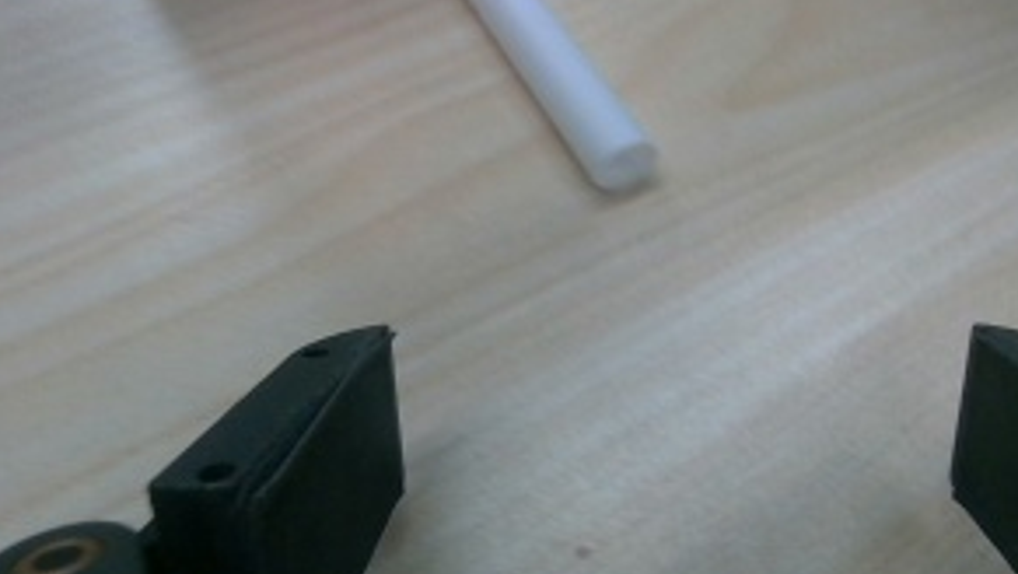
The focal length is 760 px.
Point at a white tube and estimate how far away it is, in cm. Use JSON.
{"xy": [603, 134], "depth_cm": 13.1}
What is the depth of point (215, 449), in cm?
6.5
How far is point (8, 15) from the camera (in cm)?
15.4
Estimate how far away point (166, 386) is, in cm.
11.4
